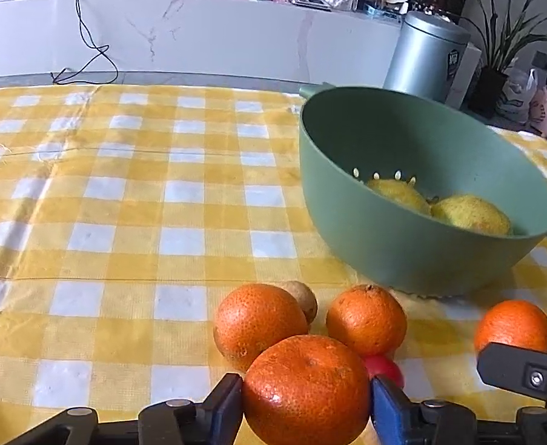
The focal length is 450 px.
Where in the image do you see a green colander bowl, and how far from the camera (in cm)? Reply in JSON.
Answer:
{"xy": [370, 242], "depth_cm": 25.9}

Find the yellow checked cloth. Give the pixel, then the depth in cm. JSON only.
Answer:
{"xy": [36, 236], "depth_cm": 28.3}

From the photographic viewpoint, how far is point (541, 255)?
0.366m

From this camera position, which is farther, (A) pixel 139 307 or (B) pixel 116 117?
(B) pixel 116 117

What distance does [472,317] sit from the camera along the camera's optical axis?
0.946 feet

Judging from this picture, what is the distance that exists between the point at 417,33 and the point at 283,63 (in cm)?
51.7

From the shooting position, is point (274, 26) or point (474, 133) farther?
point (274, 26)

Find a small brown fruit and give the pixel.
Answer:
[302,297]

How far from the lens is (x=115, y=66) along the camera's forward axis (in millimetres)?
1569

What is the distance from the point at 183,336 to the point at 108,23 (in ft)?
5.111

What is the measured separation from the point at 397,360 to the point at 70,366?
0.185 m

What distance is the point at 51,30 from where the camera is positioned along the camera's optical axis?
4.655 ft

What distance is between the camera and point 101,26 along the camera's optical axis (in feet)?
4.800

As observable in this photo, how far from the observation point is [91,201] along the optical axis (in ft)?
1.053

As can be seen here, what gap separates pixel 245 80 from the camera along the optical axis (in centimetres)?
165.6

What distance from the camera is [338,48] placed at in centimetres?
167.4

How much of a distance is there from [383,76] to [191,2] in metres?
0.822

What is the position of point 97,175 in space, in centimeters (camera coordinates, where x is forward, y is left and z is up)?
(34.7, 14.3, 4.0)

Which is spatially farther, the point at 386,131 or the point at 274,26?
the point at 274,26

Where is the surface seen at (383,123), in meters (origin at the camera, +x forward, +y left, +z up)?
(0.385, -0.095, 0.088)
